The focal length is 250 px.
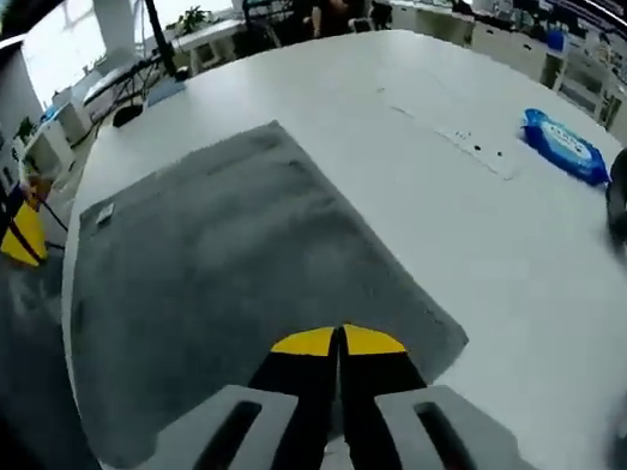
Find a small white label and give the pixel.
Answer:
(102,216)

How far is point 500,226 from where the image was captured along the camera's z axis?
7.88 inches

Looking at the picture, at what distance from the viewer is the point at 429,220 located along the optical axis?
21.5 cm

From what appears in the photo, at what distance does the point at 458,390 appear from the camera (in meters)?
0.13

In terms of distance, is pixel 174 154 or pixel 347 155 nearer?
pixel 347 155

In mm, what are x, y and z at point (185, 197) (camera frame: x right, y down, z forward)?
(-150, -41, 266)

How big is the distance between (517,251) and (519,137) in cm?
23.2

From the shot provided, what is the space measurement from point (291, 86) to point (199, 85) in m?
0.28

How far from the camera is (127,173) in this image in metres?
0.32

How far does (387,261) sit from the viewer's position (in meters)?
0.20

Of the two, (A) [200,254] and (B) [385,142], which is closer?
(A) [200,254]

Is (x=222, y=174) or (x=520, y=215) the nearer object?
(x=520, y=215)

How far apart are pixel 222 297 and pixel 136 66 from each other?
0.77 meters

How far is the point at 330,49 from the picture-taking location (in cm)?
56.4

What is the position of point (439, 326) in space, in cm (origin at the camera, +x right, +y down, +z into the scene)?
(9.0, 6.9, 16.2)

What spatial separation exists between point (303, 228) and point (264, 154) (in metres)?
0.13

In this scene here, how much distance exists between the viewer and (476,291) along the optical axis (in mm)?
171

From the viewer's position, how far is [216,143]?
1.063ft
